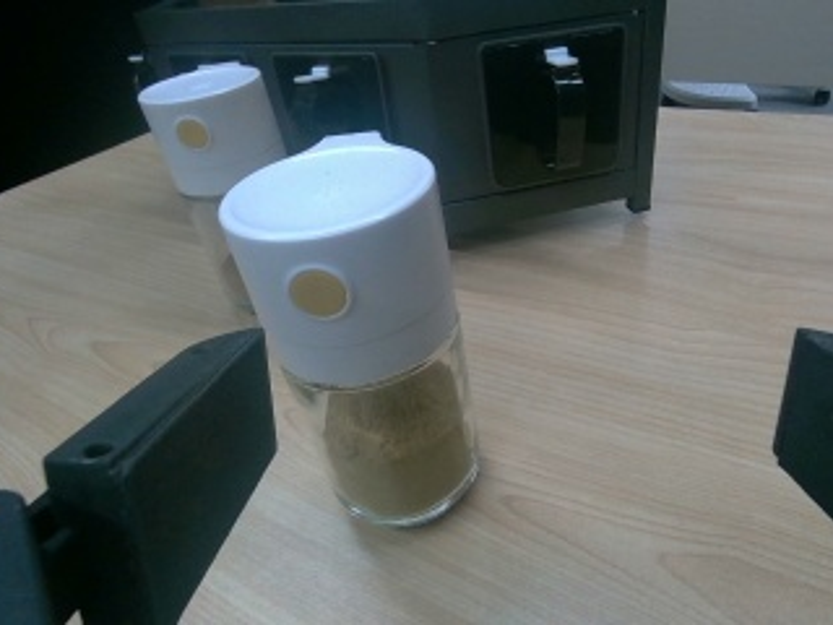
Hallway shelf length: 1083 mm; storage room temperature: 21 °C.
1. What's the overall length of the white-capped spice jar @ (357, 324), in inches? Digits only.
5.2
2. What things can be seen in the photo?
Two white-lidded jars, a dark cabinet-like unit with handles, a wooden tabletop, gripper fingers
3. Check whether the white-capped spice jar @ (357, 324) measures more than 1 inch from side to side.
yes
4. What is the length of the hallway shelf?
The hallway shelf is 1083 mm long.
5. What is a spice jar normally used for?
It is used for storing and dispensing seasonings for cooking.
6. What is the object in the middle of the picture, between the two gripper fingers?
It is a clear glass jar with a white lid, partly filled with a brownish powder.
